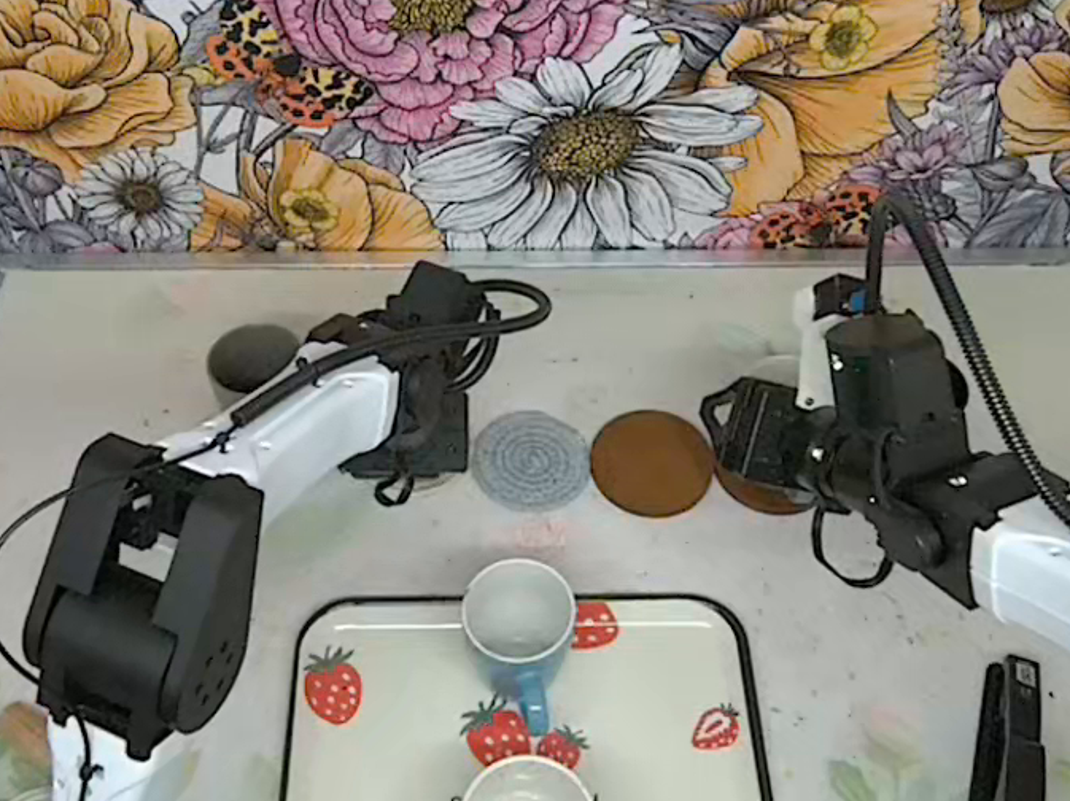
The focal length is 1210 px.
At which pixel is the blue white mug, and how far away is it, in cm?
(520, 612), 92.8 cm
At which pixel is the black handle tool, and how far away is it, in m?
(1007, 793), 0.835 m
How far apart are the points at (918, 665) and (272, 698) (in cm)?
50.9
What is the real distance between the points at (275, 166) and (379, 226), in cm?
12.8
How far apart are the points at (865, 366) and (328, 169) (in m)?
0.66
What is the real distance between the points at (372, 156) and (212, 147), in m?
0.16
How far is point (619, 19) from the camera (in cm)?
107.9
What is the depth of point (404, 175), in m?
1.21
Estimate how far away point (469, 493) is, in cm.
106.1
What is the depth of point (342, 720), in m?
0.92
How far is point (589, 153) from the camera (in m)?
1.20
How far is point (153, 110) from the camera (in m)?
1.16
